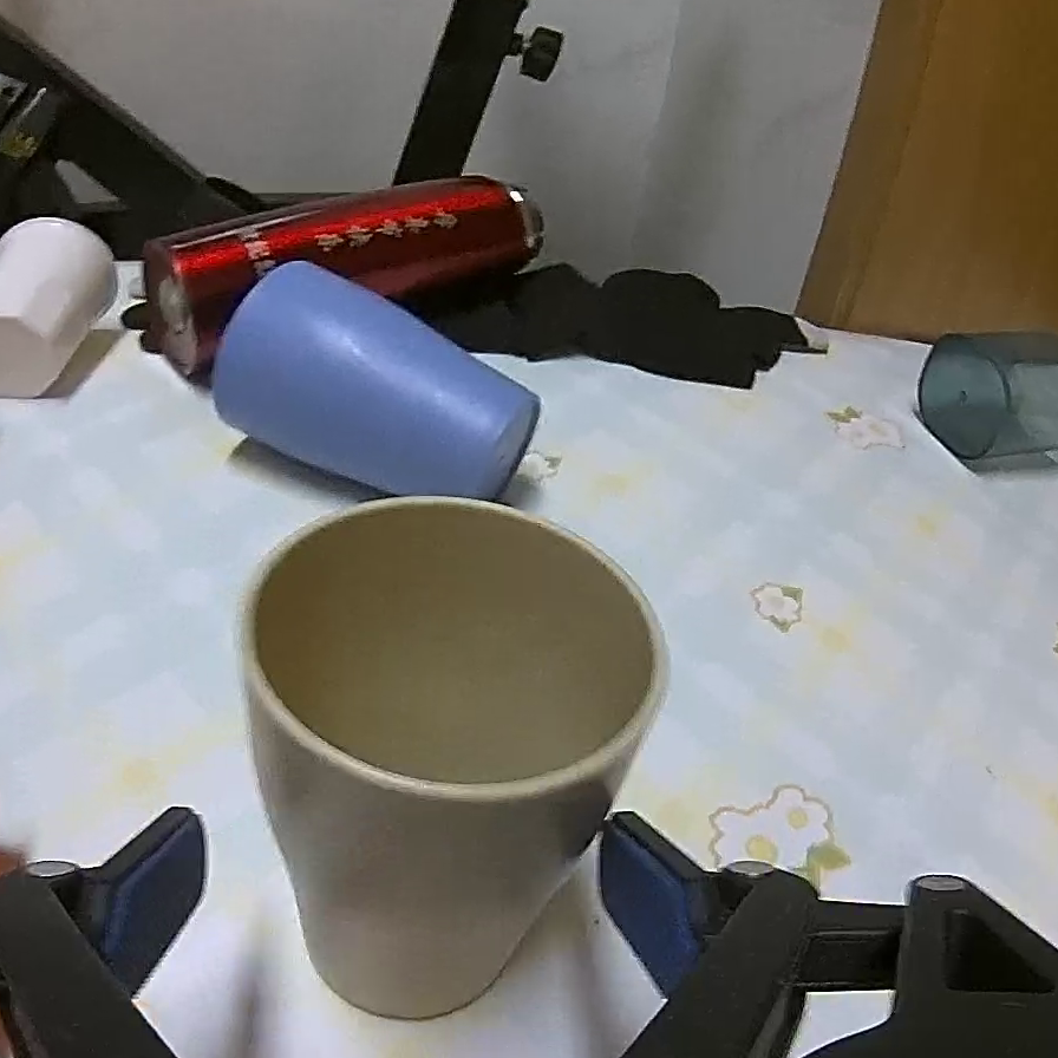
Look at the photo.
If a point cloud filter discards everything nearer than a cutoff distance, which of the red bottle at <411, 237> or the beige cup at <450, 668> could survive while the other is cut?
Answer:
the red bottle
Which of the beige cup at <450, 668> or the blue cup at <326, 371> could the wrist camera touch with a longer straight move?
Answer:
the blue cup
